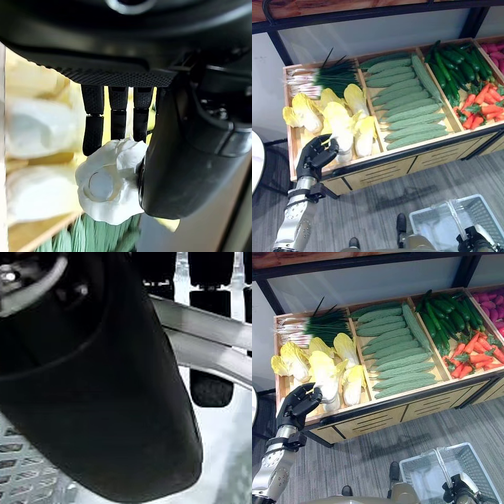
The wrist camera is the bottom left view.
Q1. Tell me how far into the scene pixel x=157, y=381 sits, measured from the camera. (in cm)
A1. It's 7.8 centimetres away.

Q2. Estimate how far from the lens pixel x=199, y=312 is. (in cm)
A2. 9.4 centimetres, roughly.

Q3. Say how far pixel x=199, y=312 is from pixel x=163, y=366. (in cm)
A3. It comes to 2.3 centimetres.

